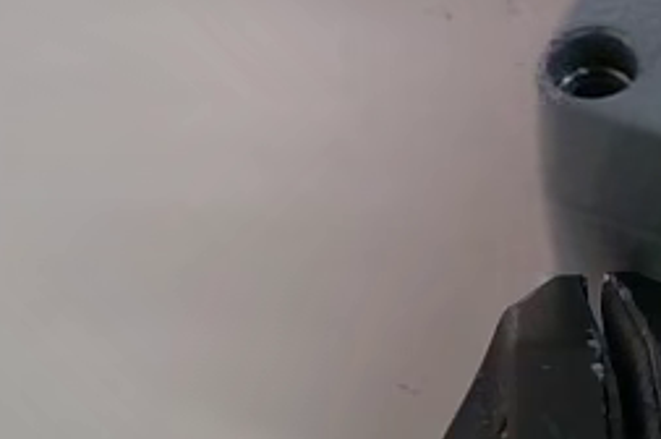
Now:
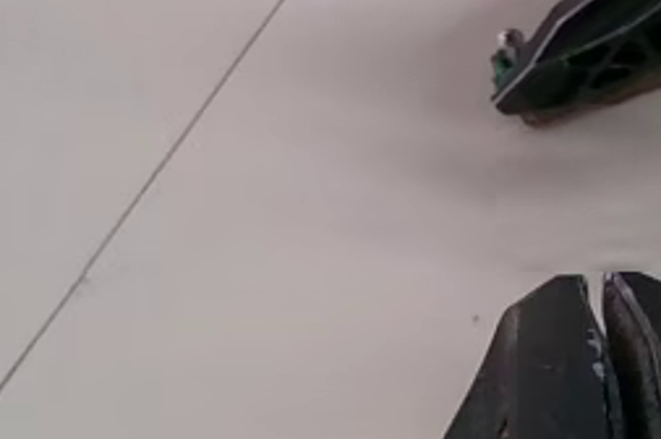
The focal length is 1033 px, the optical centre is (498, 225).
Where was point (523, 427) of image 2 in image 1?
on the gripper
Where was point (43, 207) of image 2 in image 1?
out of view
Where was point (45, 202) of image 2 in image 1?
out of view
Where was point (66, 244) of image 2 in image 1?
out of view
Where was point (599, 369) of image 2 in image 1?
on the gripper
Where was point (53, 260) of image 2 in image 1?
out of view
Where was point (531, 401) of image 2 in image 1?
on the gripper
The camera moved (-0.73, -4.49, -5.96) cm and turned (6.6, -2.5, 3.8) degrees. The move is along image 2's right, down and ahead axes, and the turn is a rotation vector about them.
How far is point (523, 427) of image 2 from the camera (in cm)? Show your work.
Same point in image 1: it moves with the camera, so can't triangulate
Estimated depth ≈ 7.1 cm
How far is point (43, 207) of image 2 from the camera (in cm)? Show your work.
Same point in image 1: out of view, so can't triangulate
Estimated depth ≈ 30.4 cm
